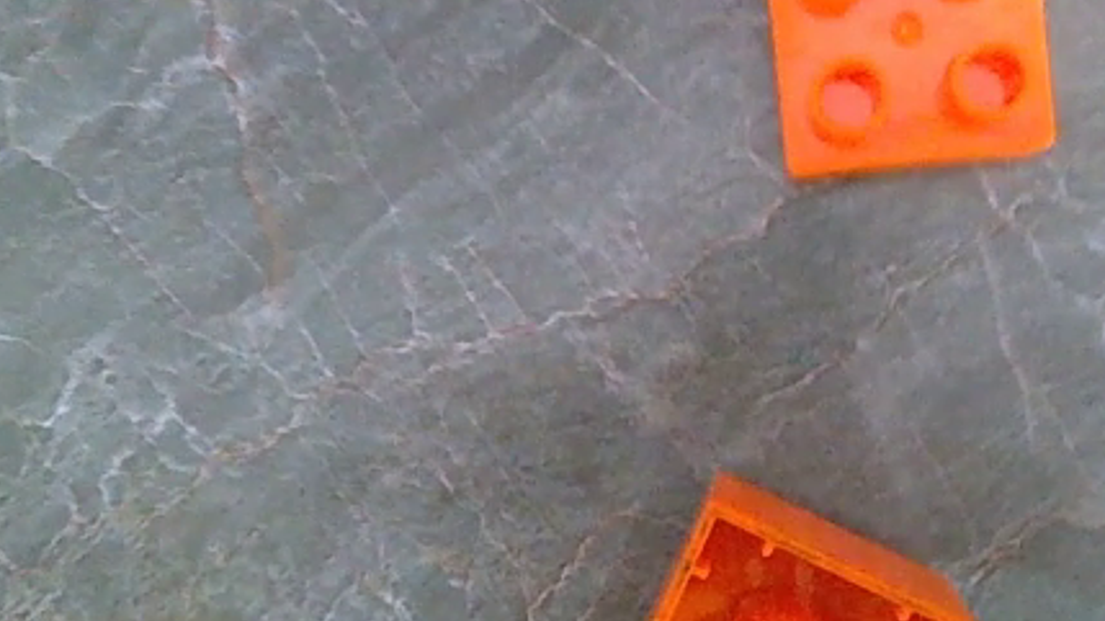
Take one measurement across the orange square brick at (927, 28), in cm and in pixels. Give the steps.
True span ≈ 3.1 cm
Edges: (775, 45), (1044, 15)
Span in the image = √((1044 - 775)² + (45 - 15)²) = 271 px
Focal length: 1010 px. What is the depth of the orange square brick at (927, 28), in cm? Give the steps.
Distance = focal length × true span / span in the image = 1010 × 3.1 / 271 = 11.6 cm
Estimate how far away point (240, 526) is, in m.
0.14
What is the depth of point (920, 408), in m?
0.13
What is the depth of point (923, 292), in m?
0.13
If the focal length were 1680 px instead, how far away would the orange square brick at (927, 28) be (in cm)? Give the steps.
Distance = focal length × true span / span in the image = 1680 × 3.1 / 271 = 19.2 cm
